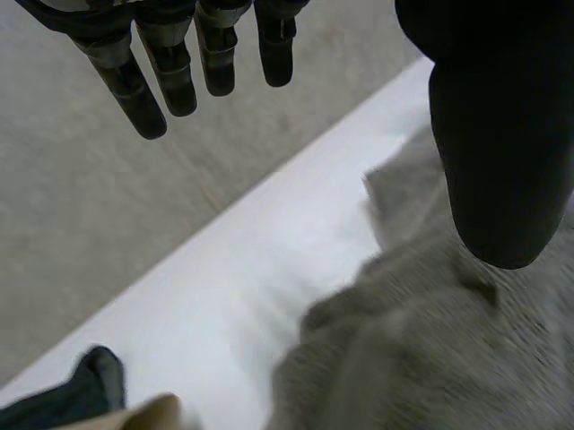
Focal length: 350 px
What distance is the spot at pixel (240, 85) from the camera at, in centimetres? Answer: 67.4 cm
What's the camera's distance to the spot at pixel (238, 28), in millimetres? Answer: 649 mm
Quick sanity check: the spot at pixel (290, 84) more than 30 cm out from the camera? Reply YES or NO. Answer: YES
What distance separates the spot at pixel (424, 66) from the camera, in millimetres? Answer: 717 mm
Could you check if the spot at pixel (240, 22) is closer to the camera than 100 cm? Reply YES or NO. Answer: YES
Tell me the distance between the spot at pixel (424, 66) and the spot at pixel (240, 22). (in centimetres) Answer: 37.7 cm
